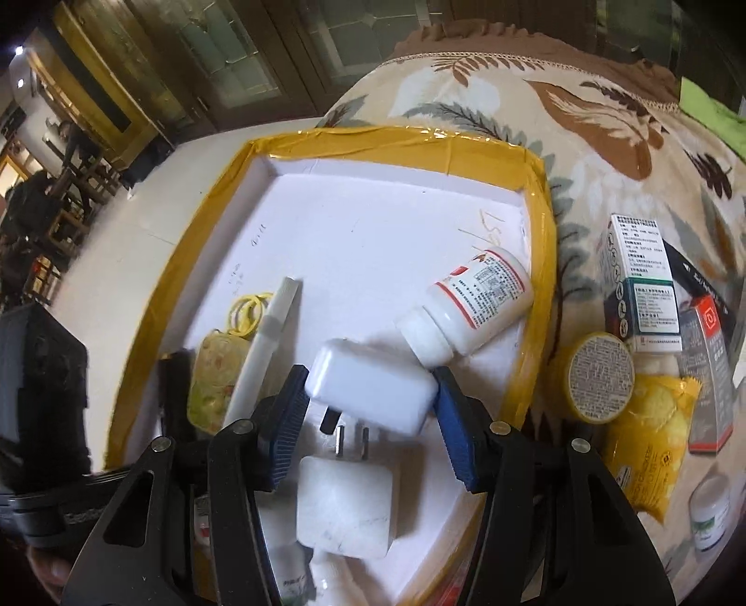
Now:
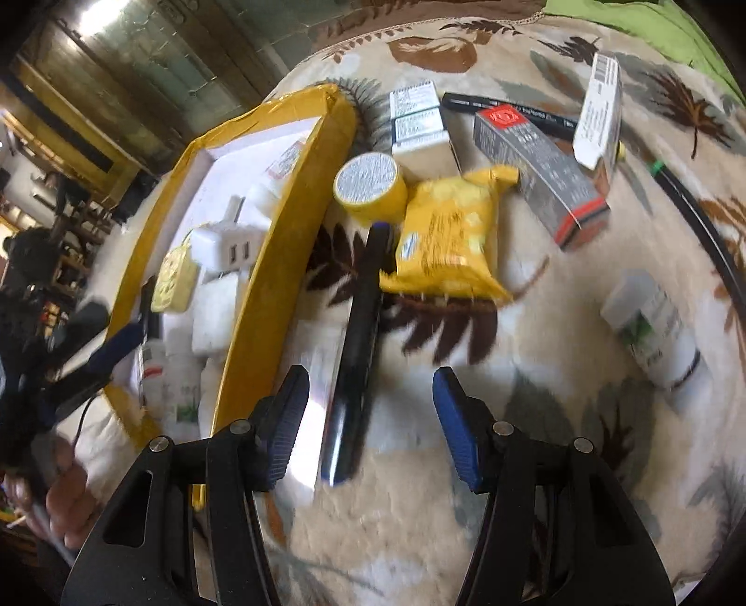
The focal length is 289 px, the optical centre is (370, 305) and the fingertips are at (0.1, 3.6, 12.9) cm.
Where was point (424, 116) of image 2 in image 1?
[661, 296]
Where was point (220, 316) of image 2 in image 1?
[358, 521]
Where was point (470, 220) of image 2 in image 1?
[674, 466]
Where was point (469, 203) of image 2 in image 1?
[677, 444]
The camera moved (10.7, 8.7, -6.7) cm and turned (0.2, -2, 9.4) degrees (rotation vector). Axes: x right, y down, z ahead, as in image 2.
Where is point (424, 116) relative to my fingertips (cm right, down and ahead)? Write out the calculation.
In image 1: (661, 296)
Lens distortion: too large to triangulate
Depth ~ 14.5 cm
Right of the camera ~ 3.3 cm
Down from the camera ~ -11.4 cm
From the fingertips = (right, down, depth) - fingertips = (3.3, -11.4, 14.5) - (0.1, 3.6, 12.9) = (3.2, -15.0, 1.6) cm
Between the fingers? no
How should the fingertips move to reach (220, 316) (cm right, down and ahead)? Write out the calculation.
In image 1: (358, 521)
Lens distortion: too large to triangulate
Depth ~ 16.3 cm
Right of the camera ~ -9.4 cm
Down from the camera ~ 0.7 cm
From the fingertips = (right, down, depth) - fingertips = (-9.4, 0.7, 16.3) - (0.1, 3.6, 12.9) = (-9.5, -2.9, 3.4) cm
Between the fingers? no
